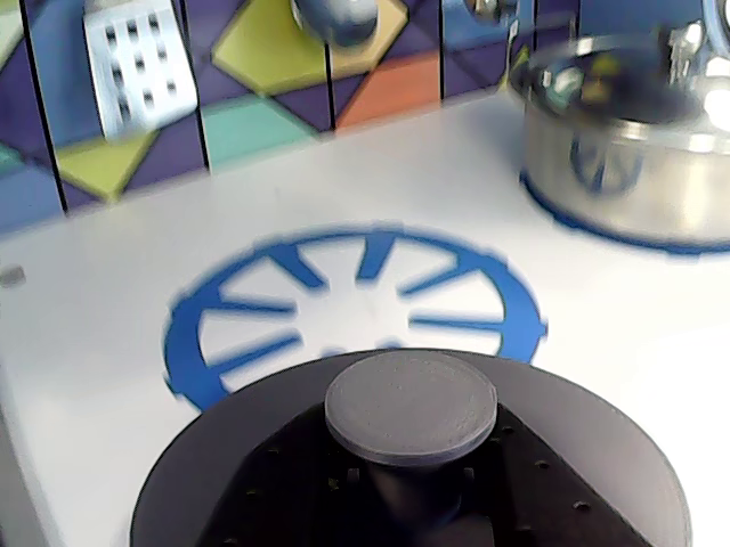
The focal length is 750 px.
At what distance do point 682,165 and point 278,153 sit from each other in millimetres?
169

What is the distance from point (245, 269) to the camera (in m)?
0.24

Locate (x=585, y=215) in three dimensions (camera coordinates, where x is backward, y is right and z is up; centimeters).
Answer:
(-24.3, 6.4, 1.8)

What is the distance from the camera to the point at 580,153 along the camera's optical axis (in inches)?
9.10

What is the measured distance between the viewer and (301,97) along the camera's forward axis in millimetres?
308

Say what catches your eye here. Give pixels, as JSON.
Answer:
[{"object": "blue printed burner ring", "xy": [355, 309]}]

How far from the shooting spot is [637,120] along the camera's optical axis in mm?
223

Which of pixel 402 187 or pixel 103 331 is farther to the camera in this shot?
pixel 402 187

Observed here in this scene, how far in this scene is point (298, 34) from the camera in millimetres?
294

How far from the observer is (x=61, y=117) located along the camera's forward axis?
0.26m

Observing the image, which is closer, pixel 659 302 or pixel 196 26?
pixel 659 302

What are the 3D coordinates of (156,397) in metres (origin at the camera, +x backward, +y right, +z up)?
(-0.185, -0.059, -0.032)

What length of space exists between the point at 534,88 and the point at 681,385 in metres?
0.12

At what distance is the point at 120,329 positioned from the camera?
0.21 m

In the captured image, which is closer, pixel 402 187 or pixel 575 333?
pixel 575 333

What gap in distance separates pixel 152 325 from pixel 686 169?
16.2 centimetres

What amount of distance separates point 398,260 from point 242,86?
108 mm

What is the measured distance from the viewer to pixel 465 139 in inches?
12.65
